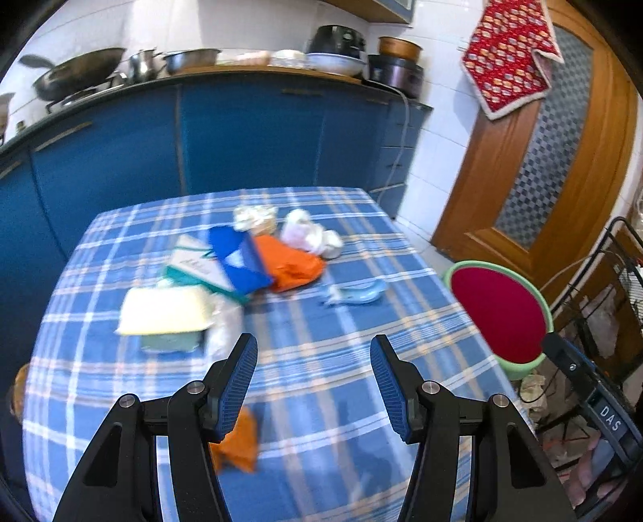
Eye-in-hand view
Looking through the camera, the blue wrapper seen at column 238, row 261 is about 21.8 centimetres away.
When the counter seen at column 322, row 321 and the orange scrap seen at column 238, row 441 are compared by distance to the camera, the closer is the orange scrap.
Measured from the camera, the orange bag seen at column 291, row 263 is 25.9 centimetres away.
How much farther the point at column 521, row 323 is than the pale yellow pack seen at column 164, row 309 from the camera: 19.7 centimetres.
